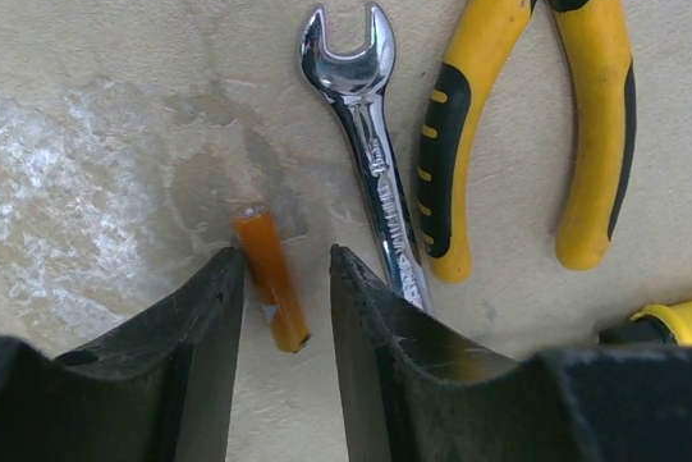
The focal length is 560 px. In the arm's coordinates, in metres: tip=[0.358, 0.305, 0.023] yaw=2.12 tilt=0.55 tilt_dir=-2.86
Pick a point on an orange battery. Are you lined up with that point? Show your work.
Orange battery: pixel (255, 228)
Where the gripper would land: (282, 257)
Error right in the image: about -0.007 m
Error up in the image: about 0.009 m
Image right, in the arm's axes = (cos(yaw), sin(yaw)) = (cos(2.12), sin(2.12)) = (-0.522, 0.853)
Image up, in the arm's axes = (-sin(yaw), cos(yaw)) = (-0.853, -0.522)
Move = error right * image right + error up * image up = -0.007 * (-0.522, 0.853) + 0.009 * (-0.853, -0.522) = (-0.004, -0.011) m
New position = tip + move = (0.358, 0.305) + (-0.004, -0.011) = (0.354, 0.294) m
Length of the move = sqrt((-0.004)^2 + (-0.011)^2) = 0.012 m
Lined up (within 0.02 m)? 0.012 < 0.02, so yes
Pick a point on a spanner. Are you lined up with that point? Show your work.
Spanner: pixel (349, 77)
Where the gripper would land: (282, 257)
Error right in the image: about 0.017 m
Error up in the image: about 0.048 m
Image right, in the arm's axes = (cos(yaw), sin(yaw)) = (cos(2.12), sin(2.12)) = (-0.522, 0.853)
Image up, in the arm's axes = (-sin(yaw), cos(yaw)) = (-0.853, -0.522)
Move = error right * image right + error up * image up = 0.017 * (-0.522, 0.853) + 0.048 * (-0.853, -0.522) = (-0.050, -0.011) m
New position = tip + move = (0.358, 0.305) + (-0.050, -0.011) = (0.308, 0.294) m
Length of the move = sqrt((-0.050)^2 + (-0.011)^2) = 0.051 m
Lined up (within 0.02 m)? 0.051 >= 0.02, so no
